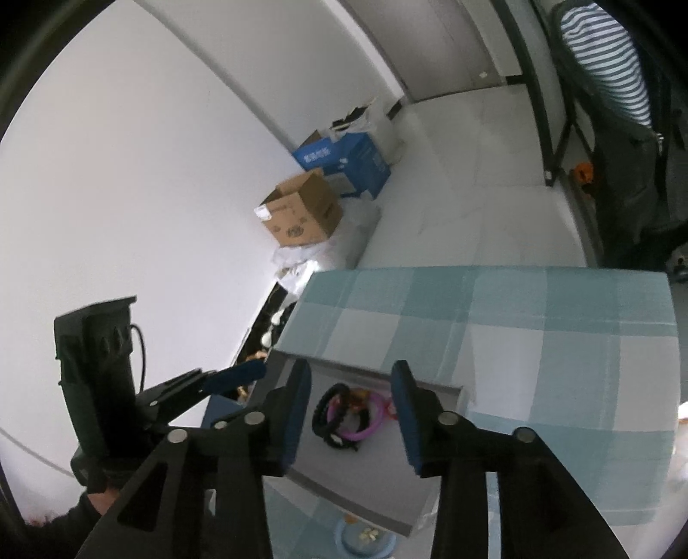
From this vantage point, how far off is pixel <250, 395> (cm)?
22.4 centimetres
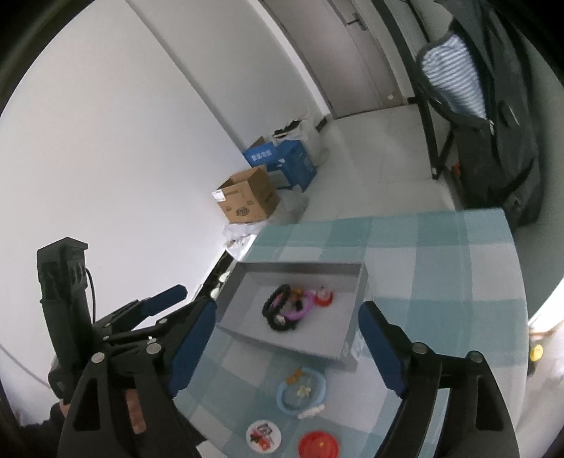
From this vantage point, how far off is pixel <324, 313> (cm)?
25.1 centimetres
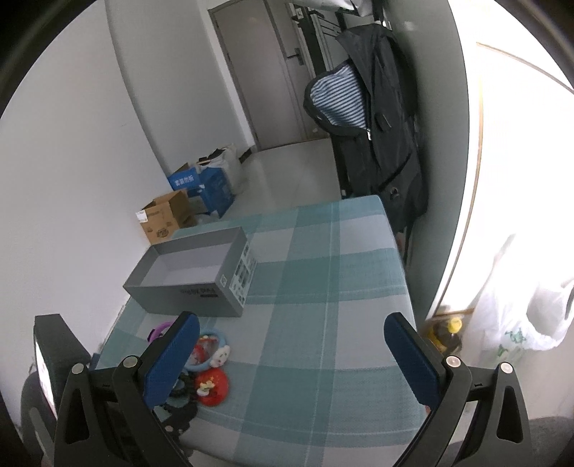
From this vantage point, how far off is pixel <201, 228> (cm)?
44.7 centimetres
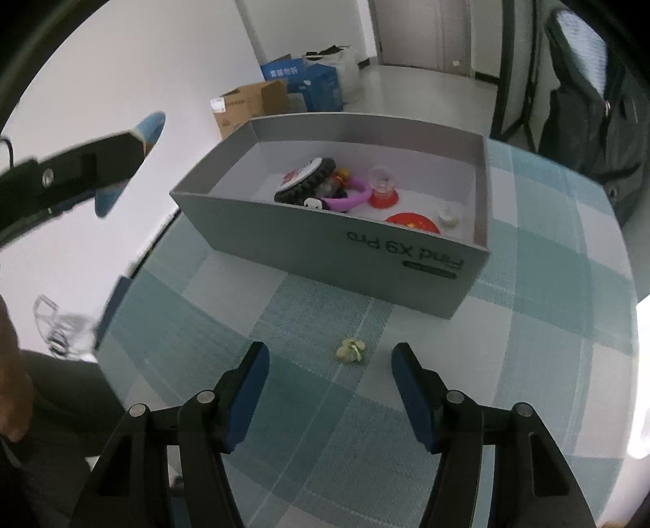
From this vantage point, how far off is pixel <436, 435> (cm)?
6.2 centimetres
